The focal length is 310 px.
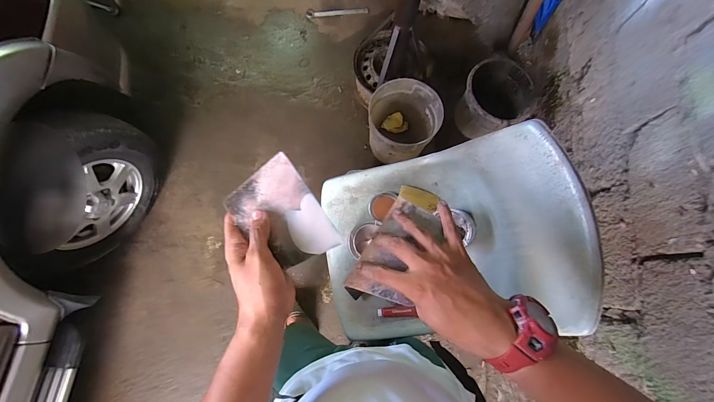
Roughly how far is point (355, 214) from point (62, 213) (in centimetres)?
105.3

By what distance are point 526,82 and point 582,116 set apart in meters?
0.274

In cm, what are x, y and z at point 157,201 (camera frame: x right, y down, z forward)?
(-92.6, 0.4, 143.9)

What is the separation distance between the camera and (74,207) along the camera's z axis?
1.117m

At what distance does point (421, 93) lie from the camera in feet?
4.433

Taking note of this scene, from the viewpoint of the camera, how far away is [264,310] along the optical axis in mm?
333

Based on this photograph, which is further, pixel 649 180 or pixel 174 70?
pixel 174 70

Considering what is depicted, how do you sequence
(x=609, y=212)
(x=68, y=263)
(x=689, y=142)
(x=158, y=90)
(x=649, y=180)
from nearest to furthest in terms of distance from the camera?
1. (x=689, y=142)
2. (x=649, y=180)
3. (x=609, y=212)
4. (x=68, y=263)
5. (x=158, y=90)

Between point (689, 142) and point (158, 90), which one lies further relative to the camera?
point (158, 90)

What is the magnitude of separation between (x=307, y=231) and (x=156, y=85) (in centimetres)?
167.7

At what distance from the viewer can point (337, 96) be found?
1635 millimetres

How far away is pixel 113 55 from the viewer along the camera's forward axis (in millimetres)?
1201

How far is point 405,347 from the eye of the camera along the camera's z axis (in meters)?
0.617

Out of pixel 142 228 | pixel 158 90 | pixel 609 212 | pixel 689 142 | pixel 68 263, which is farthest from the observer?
pixel 158 90

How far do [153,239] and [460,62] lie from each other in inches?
73.25

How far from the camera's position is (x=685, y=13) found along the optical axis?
2.814 ft

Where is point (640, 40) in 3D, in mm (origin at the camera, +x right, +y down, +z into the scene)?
(920, -520, 1003)

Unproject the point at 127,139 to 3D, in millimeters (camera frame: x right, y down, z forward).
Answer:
(-843, -227, 1138)

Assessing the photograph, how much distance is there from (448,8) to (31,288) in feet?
6.671

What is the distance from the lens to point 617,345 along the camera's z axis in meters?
0.962

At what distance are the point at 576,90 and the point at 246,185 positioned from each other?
145.1 cm

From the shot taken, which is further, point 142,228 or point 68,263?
point 142,228

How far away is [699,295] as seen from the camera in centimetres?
74.6
